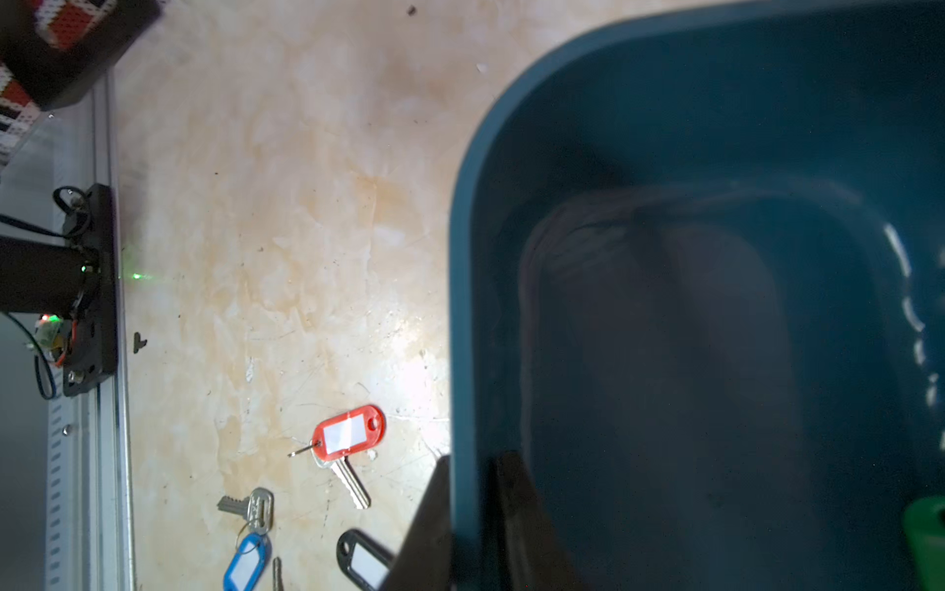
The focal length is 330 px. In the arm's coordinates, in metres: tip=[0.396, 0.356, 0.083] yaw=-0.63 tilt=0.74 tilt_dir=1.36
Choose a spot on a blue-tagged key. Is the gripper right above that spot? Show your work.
Blue-tagged key: pixel (247, 565)
Spot straight below the gripper: (522, 438)
Error right in the picture ≈ -0.188 m
Error up in the picture ≈ -0.091 m
Picture right, in the arm's axes = (cos(yaw), sin(yaw)) = (cos(-0.63), sin(-0.63)) = (0.808, -0.589)
Picture up, in the arm's axes = (-sin(yaw), cos(yaw)) = (0.589, 0.808)
Move = error right * picture right + error up * picture up = -0.188 * (0.808, -0.589) + (-0.091) * (0.589, 0.808) = (-0.206, 0.037) m
Target = tip + move = (0.396, 0.356) + (-0.206, 0.037) = (0.190, 0.393) m
Distance to move = sqrt((-0.206)^2 + 0.037^2) = 0.209 m
Lined up (within 0.02 m)? 0.209 >= 0.02, so no
